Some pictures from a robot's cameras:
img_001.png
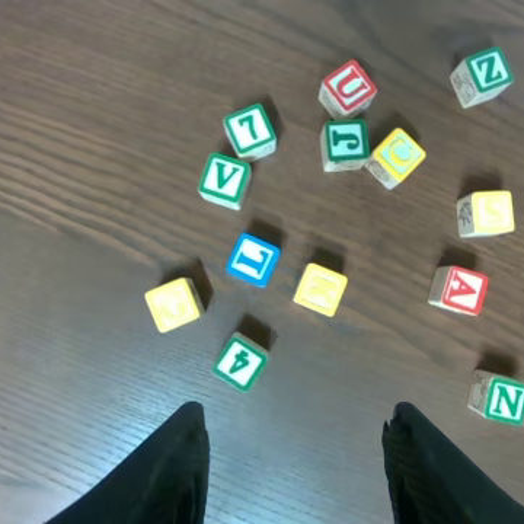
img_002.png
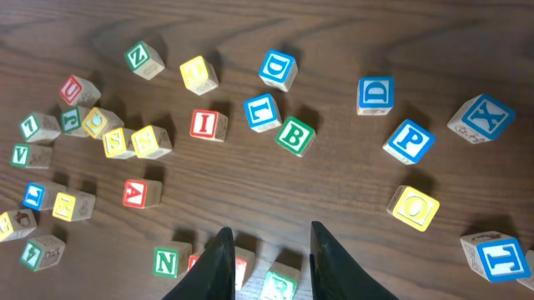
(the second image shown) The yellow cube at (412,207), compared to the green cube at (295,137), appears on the right side in the image.
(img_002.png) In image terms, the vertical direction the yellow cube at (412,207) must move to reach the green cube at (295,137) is up.
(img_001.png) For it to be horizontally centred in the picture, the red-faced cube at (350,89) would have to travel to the left.
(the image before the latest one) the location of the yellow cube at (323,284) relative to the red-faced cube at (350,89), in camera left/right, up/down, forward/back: 0.8 inches to the left, 5.6 inches down and 0.4 inches back
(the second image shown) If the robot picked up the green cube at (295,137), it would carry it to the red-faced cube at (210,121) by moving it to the left in the frame.
